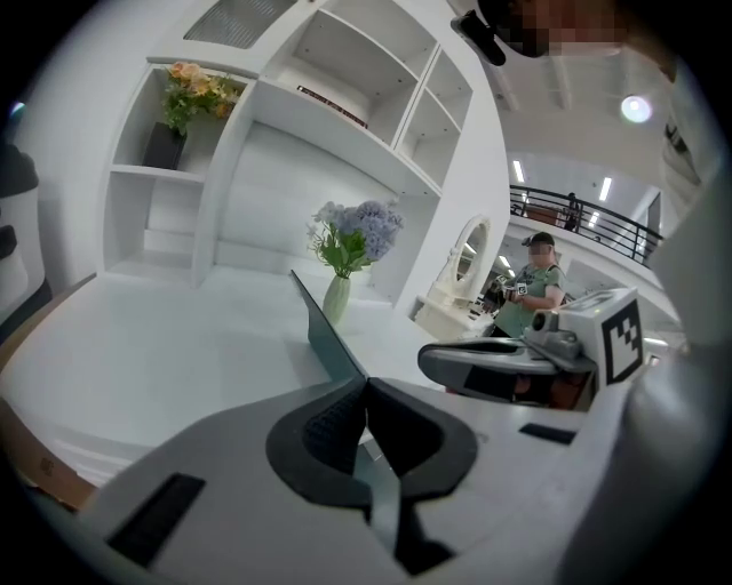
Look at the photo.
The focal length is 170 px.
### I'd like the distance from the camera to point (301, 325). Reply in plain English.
The camera's distance to point (301, 325) comes out to 381 millimetres.

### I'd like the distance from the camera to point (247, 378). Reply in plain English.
The camera's distance to point (247, 378) comes out to 201 millimetres.

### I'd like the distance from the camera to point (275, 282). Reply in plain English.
The camera's distance to point (275, 282) comes out to 543 millimetres.

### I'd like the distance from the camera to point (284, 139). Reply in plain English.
The camera's distance to point (284, 139) comes out to 444 millimetres.

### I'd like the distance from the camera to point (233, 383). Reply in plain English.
The camera's distance to point (233, 383) comes out to 183 millimetres.

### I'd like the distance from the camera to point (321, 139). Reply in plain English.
The camera's distance to point (321, 139) comes out to 453 millimetres.

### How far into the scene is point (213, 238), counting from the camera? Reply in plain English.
In this image, the depth of point (213, 238) is roughly 402 millimetres.

